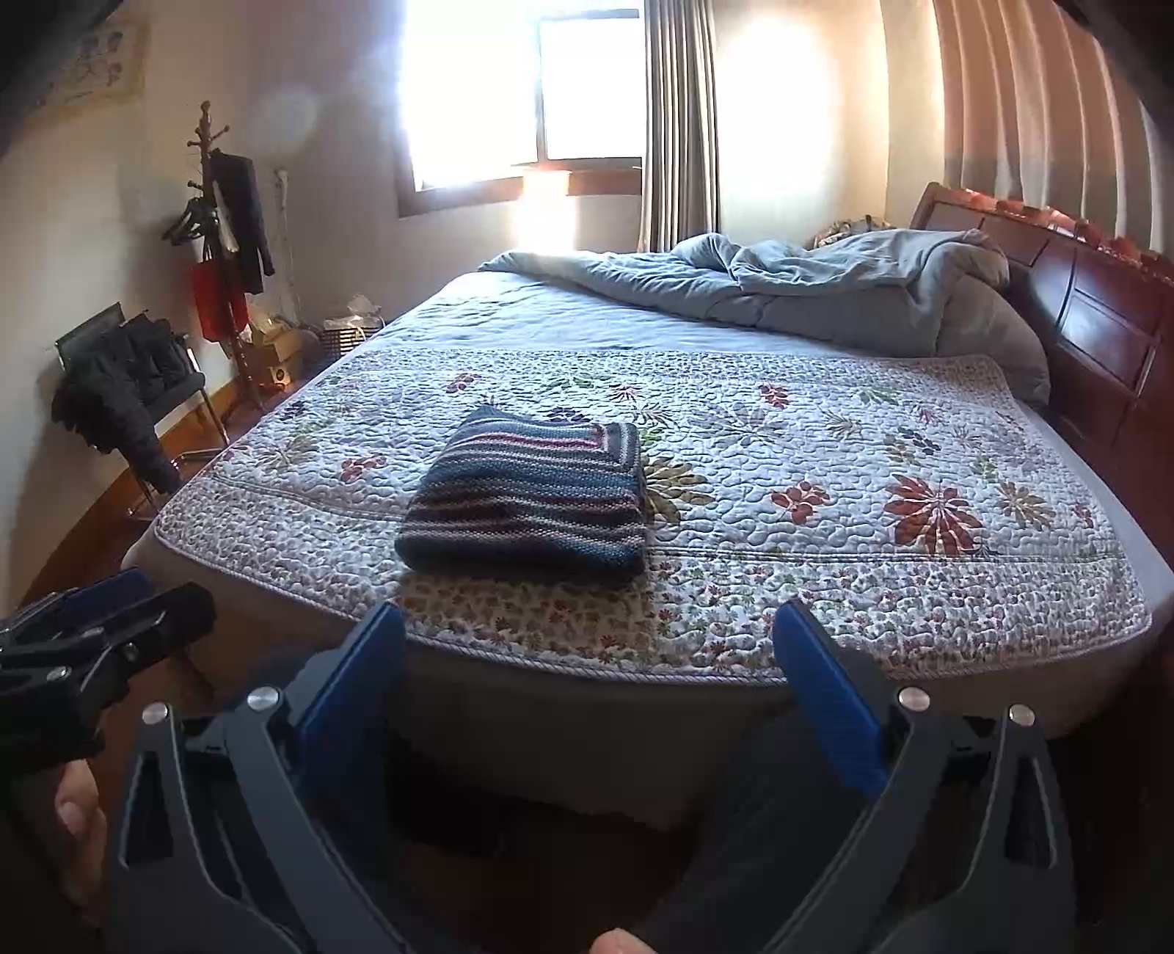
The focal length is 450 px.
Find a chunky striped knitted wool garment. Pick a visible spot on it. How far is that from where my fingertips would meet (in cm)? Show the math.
Where the fingertips would meet: pixel (593, 606), depth ≈ 12.9 cm
Chunky striped knitted wool garment: pixel (515, 498), depth ≈ 47.6 cm
Forward = object depth − fingertip depth = 47.6 − 12.9 = 34.7 cm
Right of the fingertips ≈ -8.1 cm
Down from the fingertips ≈ -1.9 cm
Straight-line distance = √(forward² + right² + down²) = √(34.7² + (-8.1)² + (-1.9)²) = 35.7 cm
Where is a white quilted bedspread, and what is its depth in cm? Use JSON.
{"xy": [894, 494], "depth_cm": 50.7}
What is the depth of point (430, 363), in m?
0.99
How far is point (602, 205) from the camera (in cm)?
202.7
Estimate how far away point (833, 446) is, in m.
0.62
